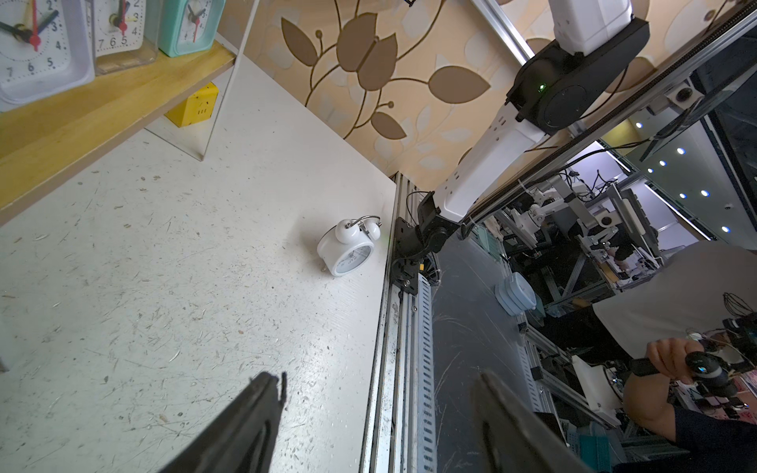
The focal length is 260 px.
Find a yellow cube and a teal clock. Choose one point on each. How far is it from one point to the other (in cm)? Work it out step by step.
Yellow cube: pixel (192, 110), depth ~ 39.8 cm
Teal clock: pixel (190, 17), depth ~ 22.9 cm
Difference across the image ~ 11.6 cm
Depth difference = 39.8 - 22.9 = 16.9 cm
Total distance = sqrt(difference across the image**2 + depth difference**2) = sqrt(11.6**2 + 16.9**2) = 20.5 cm
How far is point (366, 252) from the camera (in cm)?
43.4
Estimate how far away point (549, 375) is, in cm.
69.3
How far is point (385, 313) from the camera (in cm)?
47.5
